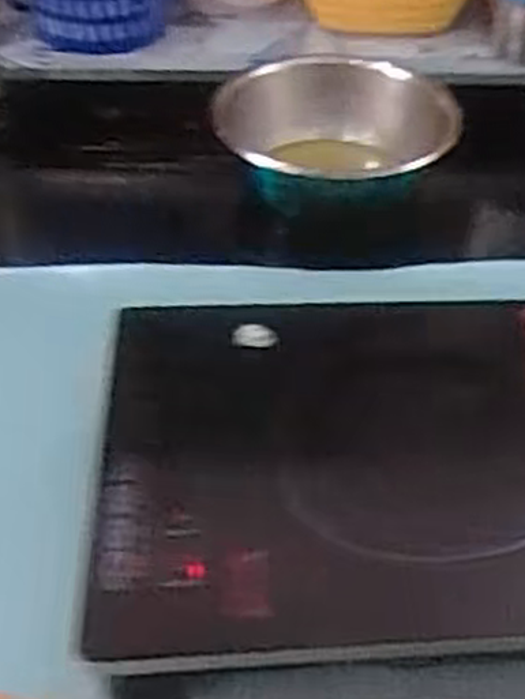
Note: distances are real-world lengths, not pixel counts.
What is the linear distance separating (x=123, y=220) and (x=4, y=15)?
0.901 ft

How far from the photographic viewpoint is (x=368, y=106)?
1.19 m

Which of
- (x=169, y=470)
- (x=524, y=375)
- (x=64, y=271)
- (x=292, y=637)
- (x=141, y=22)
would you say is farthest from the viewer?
(x=141, y=22)

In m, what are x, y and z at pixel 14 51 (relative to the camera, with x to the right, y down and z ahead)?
(-0.288, -0.348, 1.234)

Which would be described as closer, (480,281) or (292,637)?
(292,637)

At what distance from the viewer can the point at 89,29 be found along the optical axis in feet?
3.88

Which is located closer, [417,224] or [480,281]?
[480,281]

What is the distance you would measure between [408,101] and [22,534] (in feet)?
2.02

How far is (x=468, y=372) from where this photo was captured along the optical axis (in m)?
0.83

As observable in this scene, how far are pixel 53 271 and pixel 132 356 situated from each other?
237mm

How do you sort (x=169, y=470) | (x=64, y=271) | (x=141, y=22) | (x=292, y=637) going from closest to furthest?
1. (x=292, y=637)
2. (x=169, y=470)
3. (x=64, y=271)
4. (x=141, y=22)

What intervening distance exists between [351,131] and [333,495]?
0.59 meters

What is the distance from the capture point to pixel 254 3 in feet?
4.24

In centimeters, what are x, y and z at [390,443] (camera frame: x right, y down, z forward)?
(9.4, 6.8, 78.3)

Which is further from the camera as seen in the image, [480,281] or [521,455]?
[480,281]

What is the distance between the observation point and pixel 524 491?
743mm

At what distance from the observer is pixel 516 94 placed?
125.6cm

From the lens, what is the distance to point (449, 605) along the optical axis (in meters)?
0.67

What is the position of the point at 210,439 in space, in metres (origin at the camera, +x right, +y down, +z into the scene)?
(-0.036, 0.063, 0.779)

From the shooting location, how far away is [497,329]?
34.19 inches

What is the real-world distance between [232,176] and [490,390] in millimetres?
521

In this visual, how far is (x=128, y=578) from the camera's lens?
0.70 m

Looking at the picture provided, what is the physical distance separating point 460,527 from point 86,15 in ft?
2.44
